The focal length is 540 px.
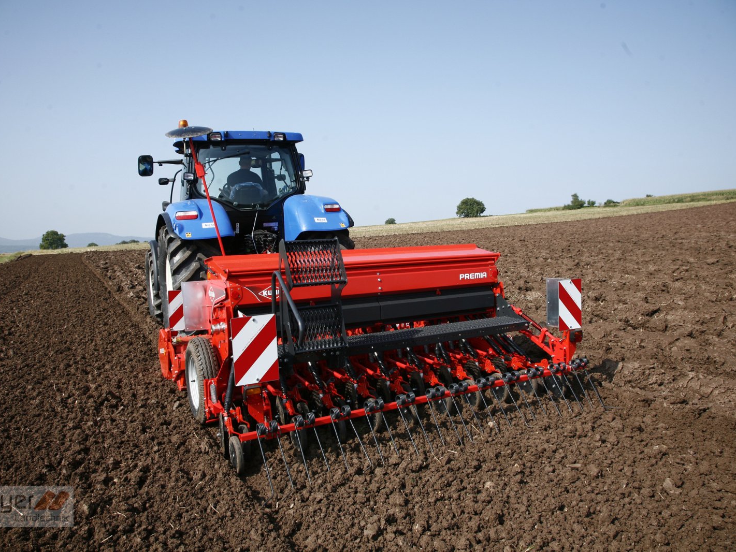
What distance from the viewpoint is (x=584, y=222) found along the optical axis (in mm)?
21108

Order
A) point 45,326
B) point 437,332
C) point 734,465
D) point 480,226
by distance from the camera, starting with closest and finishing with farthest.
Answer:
point 734,465, point 437,332, point 45,326, point 480,226

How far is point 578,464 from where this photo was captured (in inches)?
124

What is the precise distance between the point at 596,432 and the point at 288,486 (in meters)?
2.01

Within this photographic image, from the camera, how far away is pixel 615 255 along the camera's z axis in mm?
9524

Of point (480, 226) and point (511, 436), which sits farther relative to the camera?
point (480, 226)

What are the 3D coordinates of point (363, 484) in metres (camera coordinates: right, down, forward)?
(-0.03, 1.18, 3.05)

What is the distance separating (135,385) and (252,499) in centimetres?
241

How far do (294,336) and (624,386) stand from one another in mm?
2668

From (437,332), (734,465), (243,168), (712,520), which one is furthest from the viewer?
(243,168)

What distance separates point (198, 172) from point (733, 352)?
4902mm

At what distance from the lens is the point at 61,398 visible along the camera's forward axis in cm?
446

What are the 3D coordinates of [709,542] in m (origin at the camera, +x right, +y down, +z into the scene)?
(1.53, 1.19, 2.43)

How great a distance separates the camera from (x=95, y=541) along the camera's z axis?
8.43ft

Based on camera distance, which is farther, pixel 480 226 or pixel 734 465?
pixel 480 226

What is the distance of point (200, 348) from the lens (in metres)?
3.58

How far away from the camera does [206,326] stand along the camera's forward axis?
4004 mm

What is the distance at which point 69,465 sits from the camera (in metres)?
3.31

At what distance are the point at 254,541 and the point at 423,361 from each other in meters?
1.98

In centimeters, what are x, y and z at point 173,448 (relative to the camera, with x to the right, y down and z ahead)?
(-129, 114, 355)

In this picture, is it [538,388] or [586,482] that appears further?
[538,388]

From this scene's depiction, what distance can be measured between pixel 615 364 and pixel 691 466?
1615mm

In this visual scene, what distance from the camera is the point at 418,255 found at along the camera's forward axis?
4.32 m
